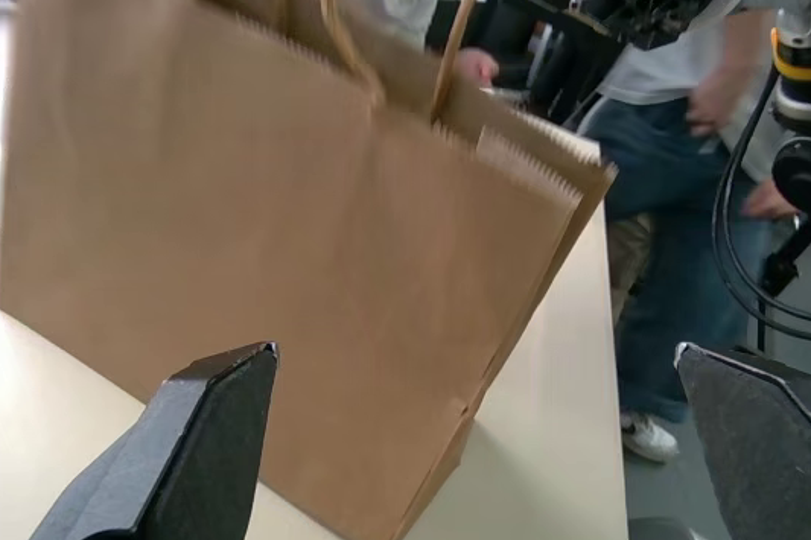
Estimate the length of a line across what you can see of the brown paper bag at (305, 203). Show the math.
Real size: about 20.4 cm
Edge pixels: (18, 13), (513, 342)
Size in the image = sqrt((513 - 18)^2 + (342 - 13)^2) = 594 px
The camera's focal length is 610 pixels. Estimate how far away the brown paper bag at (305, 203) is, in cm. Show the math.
Distance = focal length * real size / size in the image = 610 * 20.4 / 594 = 20.9 cm
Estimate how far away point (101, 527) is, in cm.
5.8
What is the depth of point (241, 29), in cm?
18.6
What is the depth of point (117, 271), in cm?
22.8
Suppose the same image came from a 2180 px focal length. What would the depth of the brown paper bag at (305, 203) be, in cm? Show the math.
Distance = focal length * real size / size in the image = 2180 * 20.4 / 594 = 74.9 cm
